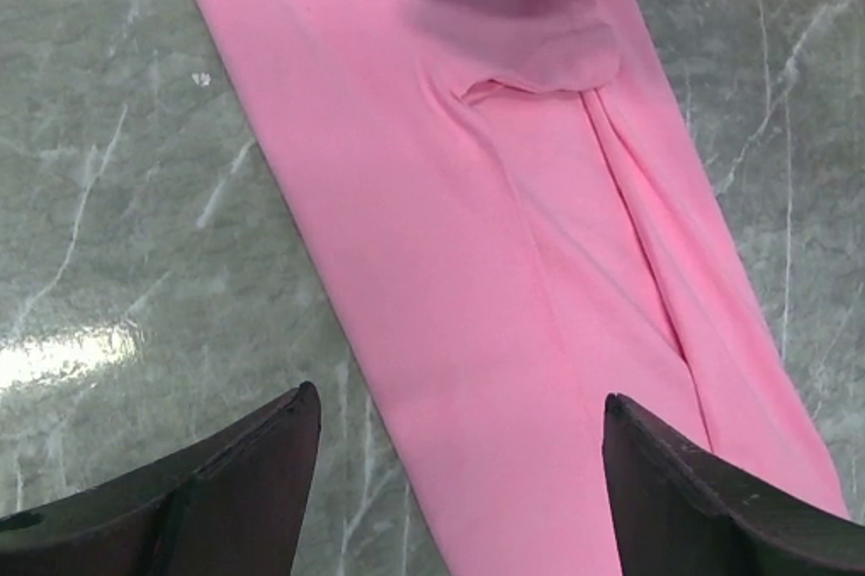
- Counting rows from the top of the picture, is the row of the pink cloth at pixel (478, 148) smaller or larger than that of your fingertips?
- Smaller
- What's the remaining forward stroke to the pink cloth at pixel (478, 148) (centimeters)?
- Around 20.9 centimeters
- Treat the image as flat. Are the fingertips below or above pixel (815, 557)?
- Above
